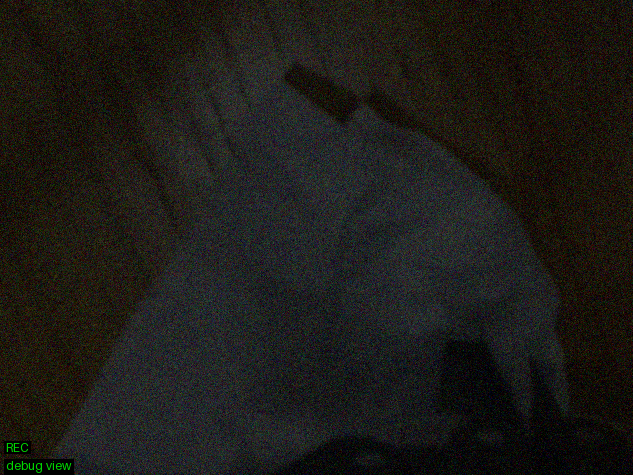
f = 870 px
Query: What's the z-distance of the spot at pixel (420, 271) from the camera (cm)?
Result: ~16.1 centimetres.
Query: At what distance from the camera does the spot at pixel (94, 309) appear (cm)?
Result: ~17.6 centimetres.
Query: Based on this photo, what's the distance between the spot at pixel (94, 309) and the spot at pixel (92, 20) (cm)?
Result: ~5.6 centimetres.
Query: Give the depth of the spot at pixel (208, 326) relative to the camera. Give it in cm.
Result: ~16.8 centimetres.
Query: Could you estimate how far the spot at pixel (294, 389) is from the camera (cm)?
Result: ~16.8 centimetres.
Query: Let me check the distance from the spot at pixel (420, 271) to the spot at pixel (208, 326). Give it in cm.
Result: ~4.2 centimetres.
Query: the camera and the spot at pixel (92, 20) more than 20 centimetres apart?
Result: Nope.
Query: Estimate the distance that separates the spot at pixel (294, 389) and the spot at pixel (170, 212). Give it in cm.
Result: ~4.2 centimetres.
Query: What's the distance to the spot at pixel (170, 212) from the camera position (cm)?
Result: ~17.0 centimetres.
